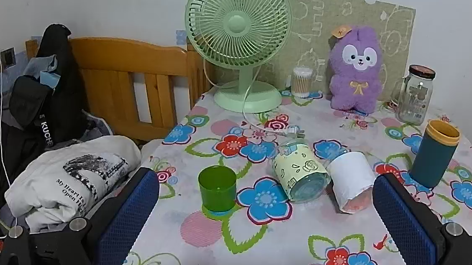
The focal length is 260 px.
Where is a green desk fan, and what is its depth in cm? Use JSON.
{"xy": [237, 13], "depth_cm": 47.6}
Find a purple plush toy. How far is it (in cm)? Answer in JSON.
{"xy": [355, 58], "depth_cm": 60.8}
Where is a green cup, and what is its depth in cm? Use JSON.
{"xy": [218, 179], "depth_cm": 35.2}
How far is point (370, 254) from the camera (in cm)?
26.3
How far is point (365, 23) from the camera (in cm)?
64.7
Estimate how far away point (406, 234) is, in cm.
7.5
